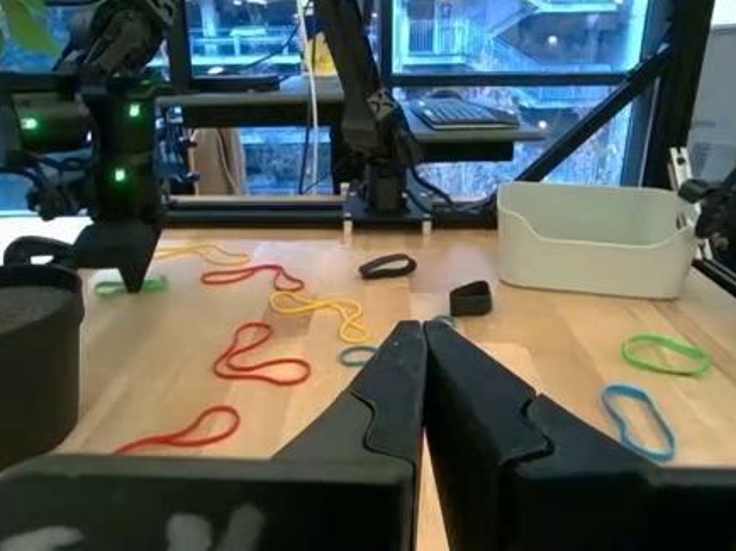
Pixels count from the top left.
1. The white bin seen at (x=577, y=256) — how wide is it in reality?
around 0.18 m
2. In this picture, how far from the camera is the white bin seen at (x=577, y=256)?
around 0.54 m
